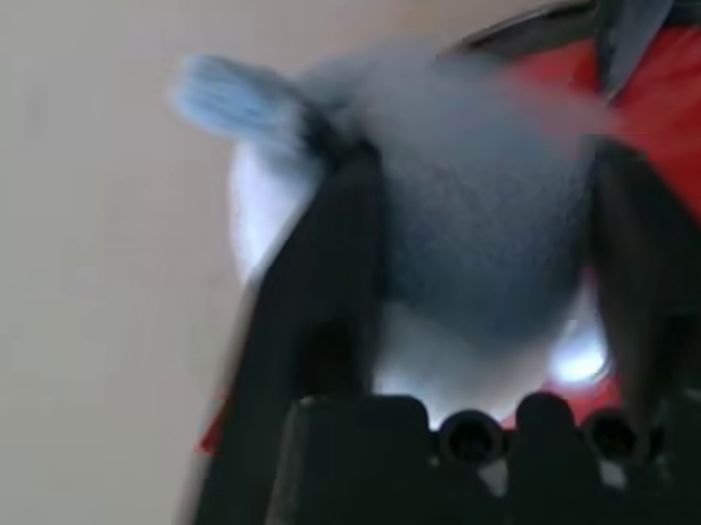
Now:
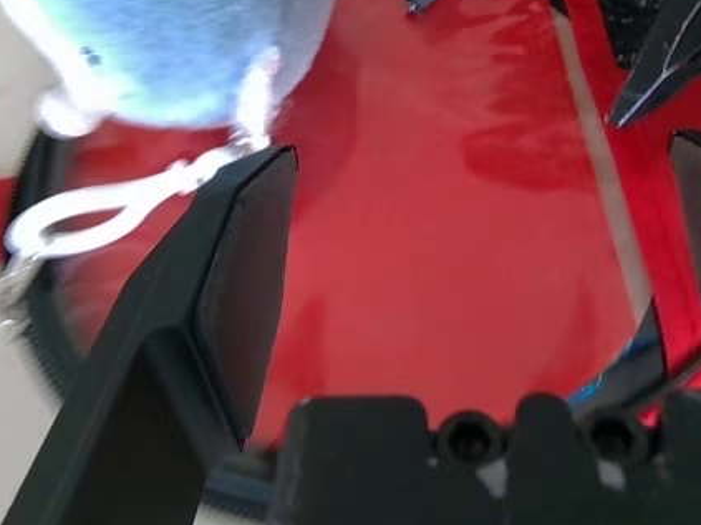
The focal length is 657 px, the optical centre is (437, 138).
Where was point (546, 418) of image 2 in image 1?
on the gripper
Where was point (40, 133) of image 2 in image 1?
hidden
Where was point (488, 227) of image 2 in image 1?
out of view
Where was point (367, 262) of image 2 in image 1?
hidden
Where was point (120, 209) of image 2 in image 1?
hidden
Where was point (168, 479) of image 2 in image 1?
on the gripper
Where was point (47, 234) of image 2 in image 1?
hidden
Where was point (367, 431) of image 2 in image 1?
on the gripper
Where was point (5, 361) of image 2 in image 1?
out of view
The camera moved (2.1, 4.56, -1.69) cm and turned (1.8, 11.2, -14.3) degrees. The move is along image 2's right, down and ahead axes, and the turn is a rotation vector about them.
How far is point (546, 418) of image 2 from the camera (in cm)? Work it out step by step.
Same point in image 1: it moves with the camera, so can't triangulate
Depth by eye ≈ 6.3 cm
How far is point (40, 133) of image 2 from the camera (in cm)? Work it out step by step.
Same point in image 1: hidden, so can't triangulate
Depth by eye ≈ 19.5 cm
